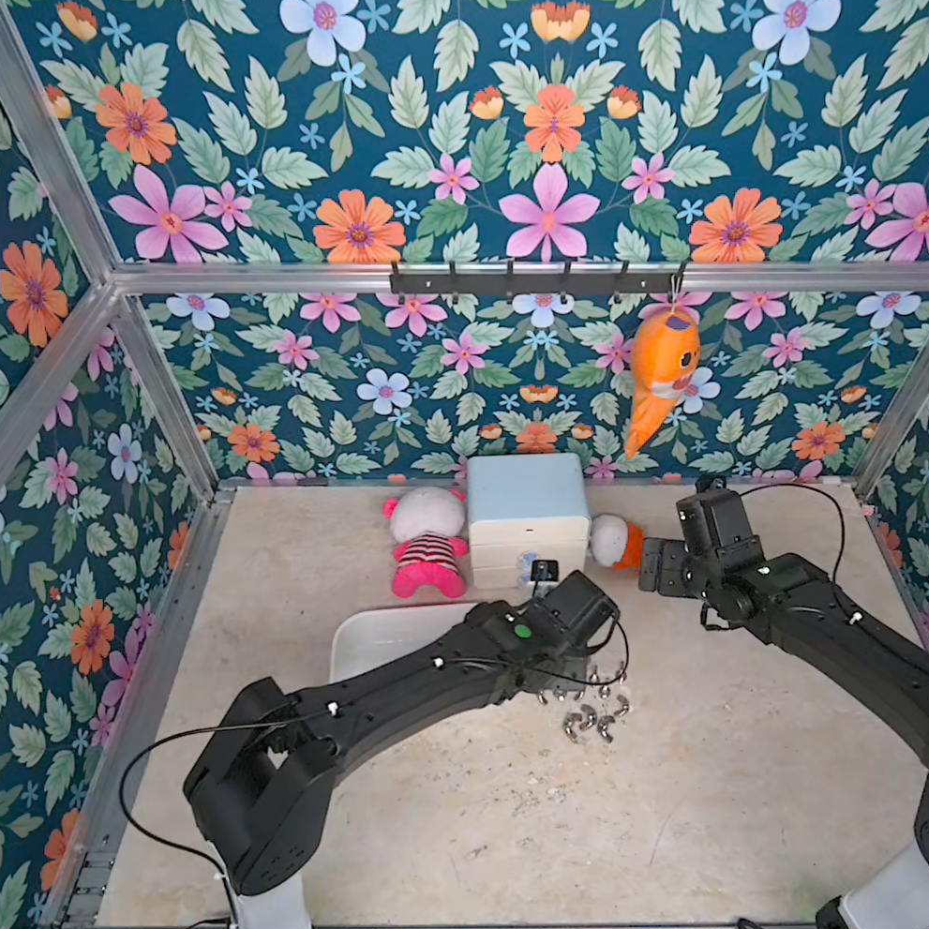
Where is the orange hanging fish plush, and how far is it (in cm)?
(667, 337), 93.5 cm
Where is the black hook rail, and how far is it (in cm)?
(623, 284), 93.4 cm
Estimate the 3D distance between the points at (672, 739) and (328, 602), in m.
0.540
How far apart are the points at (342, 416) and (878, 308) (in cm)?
84.6
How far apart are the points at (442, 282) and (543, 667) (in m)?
0.577
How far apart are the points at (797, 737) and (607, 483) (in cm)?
53.7
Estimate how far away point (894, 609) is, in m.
1.073
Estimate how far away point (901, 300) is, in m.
0.995
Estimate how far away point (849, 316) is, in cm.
101.7
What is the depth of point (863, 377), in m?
1.101
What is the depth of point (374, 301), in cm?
99.7
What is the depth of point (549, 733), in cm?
93.5
